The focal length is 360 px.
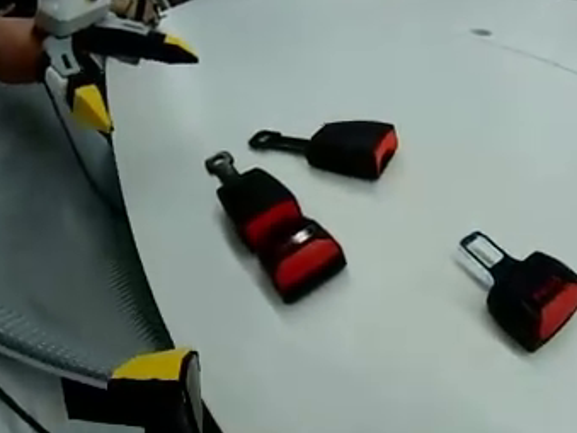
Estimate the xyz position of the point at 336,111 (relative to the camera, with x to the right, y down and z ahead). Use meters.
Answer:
(0.054, -0.126, 0.420)

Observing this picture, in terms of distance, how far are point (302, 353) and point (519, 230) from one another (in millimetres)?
190

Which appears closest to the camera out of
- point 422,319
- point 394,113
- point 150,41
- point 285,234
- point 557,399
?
point 557,399

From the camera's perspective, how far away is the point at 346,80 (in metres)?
0.466

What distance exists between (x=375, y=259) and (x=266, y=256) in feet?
0.260

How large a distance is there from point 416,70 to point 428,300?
368 millimetres

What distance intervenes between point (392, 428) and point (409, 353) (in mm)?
49

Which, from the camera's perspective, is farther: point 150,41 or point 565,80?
point 565,80

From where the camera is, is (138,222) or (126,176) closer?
(138,222)

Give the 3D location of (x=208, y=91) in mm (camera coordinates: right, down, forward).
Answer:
(-135, -192, 541)

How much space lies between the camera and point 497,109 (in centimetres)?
37.2

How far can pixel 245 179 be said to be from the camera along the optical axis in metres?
0.307

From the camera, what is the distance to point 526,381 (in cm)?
16.2

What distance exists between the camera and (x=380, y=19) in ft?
2.066

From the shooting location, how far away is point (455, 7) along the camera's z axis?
0.639 metres

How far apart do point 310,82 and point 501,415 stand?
451 mm

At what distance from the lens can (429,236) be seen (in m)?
0.261

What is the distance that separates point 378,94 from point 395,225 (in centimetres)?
22.6

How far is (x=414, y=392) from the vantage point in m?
0.181

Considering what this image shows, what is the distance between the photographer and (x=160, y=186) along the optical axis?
39.1cm

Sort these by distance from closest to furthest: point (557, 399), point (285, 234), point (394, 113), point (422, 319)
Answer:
1. point (557, 399)
2. point (422, 319)
3. point (285, 234)
4. point (394, 113)

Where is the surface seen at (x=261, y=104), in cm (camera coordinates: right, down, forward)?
(-4.1, -14.6, 46.7)

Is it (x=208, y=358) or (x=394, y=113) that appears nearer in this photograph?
(x=208, y=358)
